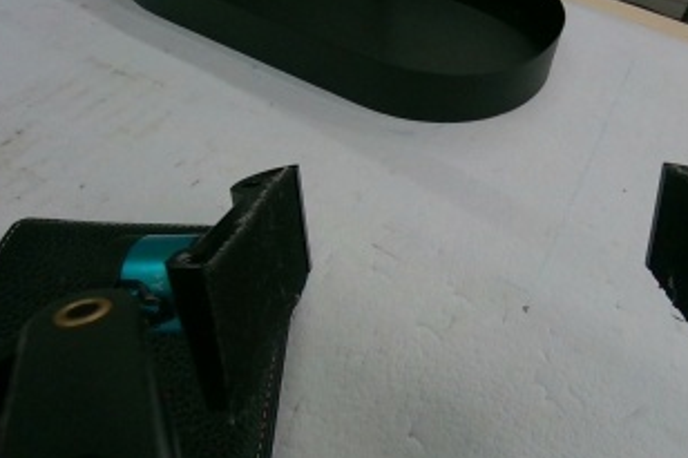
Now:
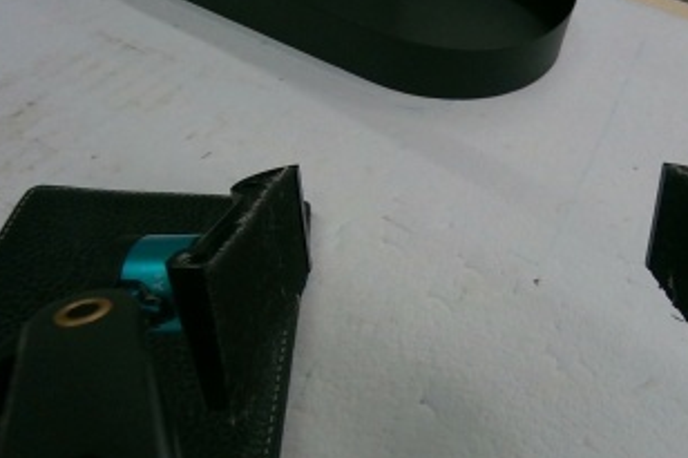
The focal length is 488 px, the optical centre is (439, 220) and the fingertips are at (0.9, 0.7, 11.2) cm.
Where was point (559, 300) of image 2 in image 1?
[548, 327]
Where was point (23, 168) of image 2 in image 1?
[10, 199]
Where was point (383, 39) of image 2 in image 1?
[372, 64]
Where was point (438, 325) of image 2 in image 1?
[427, 355]
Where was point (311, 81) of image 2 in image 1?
[302, 106]
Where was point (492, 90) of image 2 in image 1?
[482, 113]
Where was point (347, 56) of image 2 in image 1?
[338, 81]
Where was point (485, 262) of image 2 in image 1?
[474, 289]
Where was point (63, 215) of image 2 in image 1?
[50, 248]
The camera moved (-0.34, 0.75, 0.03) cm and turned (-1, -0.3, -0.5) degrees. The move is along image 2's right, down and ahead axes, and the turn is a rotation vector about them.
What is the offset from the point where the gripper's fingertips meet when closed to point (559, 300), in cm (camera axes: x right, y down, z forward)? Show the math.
In image 1: (548, 327)
Lens distortion: small
With the camera's turn undone = (548, 327) rotated by (1, 0.3, 0.5) degrees = (549, 319)
Parallax in y = 319 - 300 = 19 px
Pixels from centre = 319 - 220 = 99 px
Depth = (focal length * move down - pixels from centre * move ahead) / parallax = (488 * 0.75 - 99 * 0.03) / 19 = (366 - 2.97) / 19 = 363.03 / 19 = 19.1 cm
Right of the camera = (x - centre x) * depth / focal length = (559 - 439) * 19.1 / 488 = 4.7 cm
Down from the camera = (y - centre y) * depth / focal length = (300 - 220) * 19.1 / 488 = 3.1 cm
From the fingertips = (right, down, depth) - fingertips = (4.7, 3.1, 19.1) - (0.9, 0.7, 11.2) = (3.8, 2.4, 7.9) cm
If I closed now, would that point be between the fingertips? no
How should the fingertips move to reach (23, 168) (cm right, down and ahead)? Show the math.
In image 1: (10, 199)
Lens distortion: small
With the camera's turn undone = (10, 199) rotated by (1, 0.3, 0.5) degrees = (14, 187)
Parallax in y = 187 - 168 = 19 px
Pixels from centre = 187 - 220 = -33 px
Depth = (focal length * move down - pixels from centre * move ahead) / parallax = (488 * 0.75 - (-33) * 0.03) / 19 = (366 - (-0.99)) / 19 = 366.99 / 19 = 19.3 cm
Right of the camera ~ -16.7 cm
Down from the camera ~ -2.1 cm
From the fingertips = (right, down, depth) - fingertips = (-16.7, -2.1, 19.3) - (0.9, 0.7, 11.2) = (-17.6, -2.8, 8.1) cm
If I closed now, would that point be between the fingertips? no
